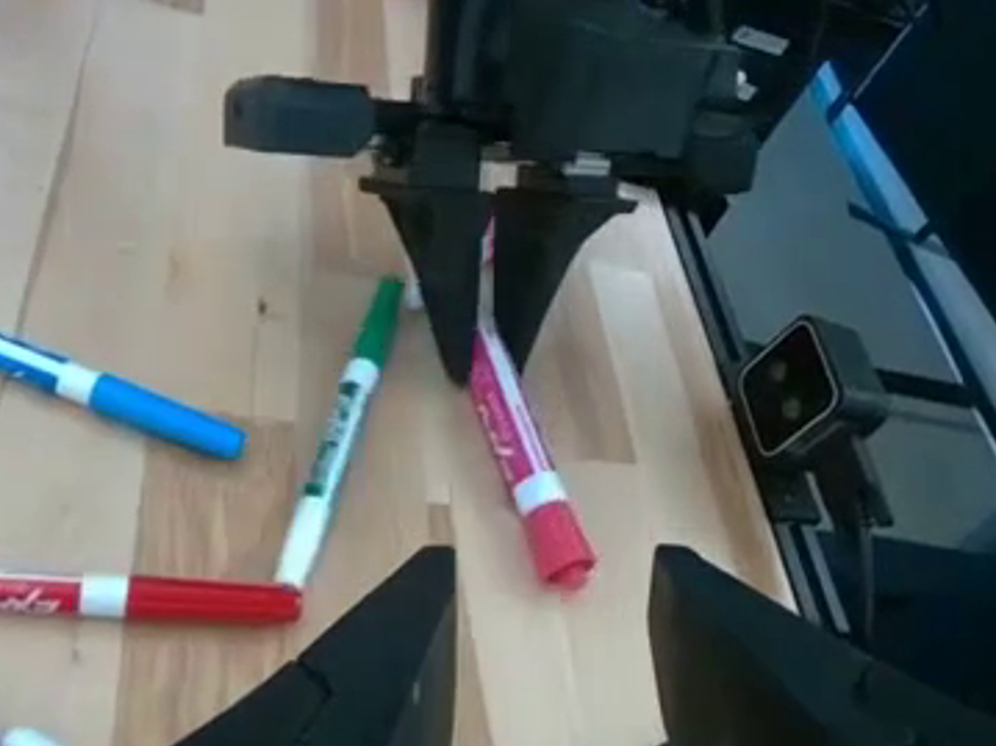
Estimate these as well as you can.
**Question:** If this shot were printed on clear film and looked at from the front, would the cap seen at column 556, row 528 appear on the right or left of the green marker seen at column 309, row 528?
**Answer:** right

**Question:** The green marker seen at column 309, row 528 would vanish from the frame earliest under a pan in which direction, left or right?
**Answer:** right

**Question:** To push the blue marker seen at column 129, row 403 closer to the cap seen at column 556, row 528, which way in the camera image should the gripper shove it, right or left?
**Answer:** right

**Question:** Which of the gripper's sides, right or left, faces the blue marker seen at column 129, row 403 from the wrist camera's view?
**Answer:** left

